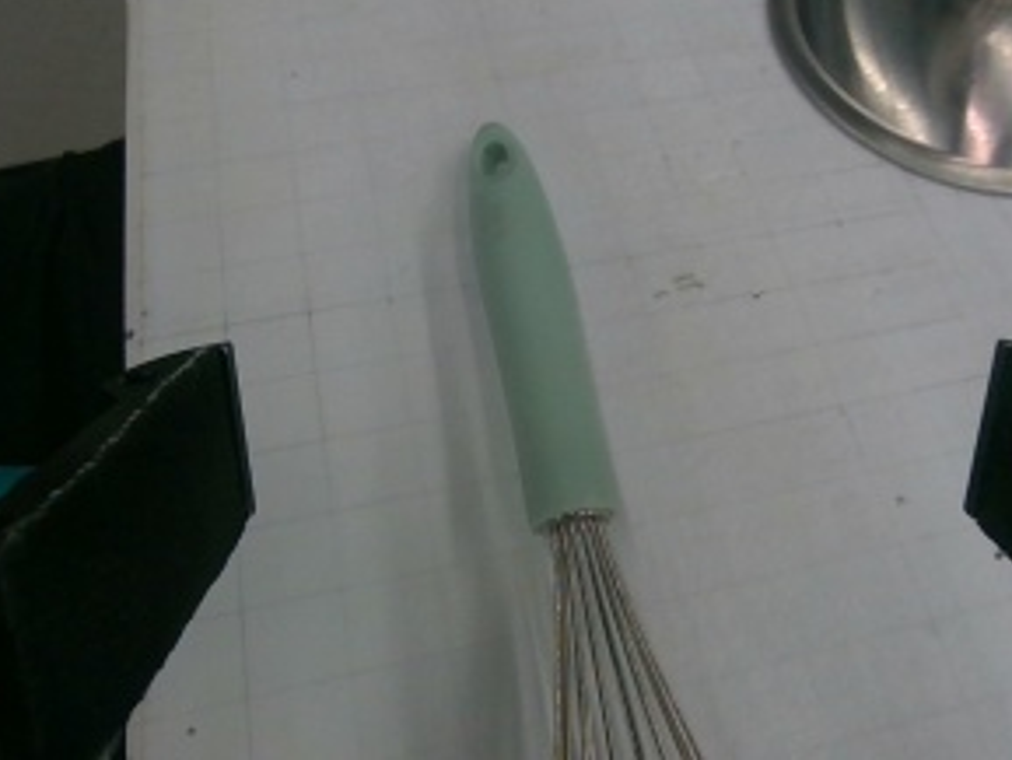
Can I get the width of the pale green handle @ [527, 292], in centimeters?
2
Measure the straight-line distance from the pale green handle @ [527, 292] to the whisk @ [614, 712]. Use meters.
0.10
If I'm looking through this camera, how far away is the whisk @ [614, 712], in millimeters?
176
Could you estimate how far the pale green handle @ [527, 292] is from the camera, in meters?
0.20
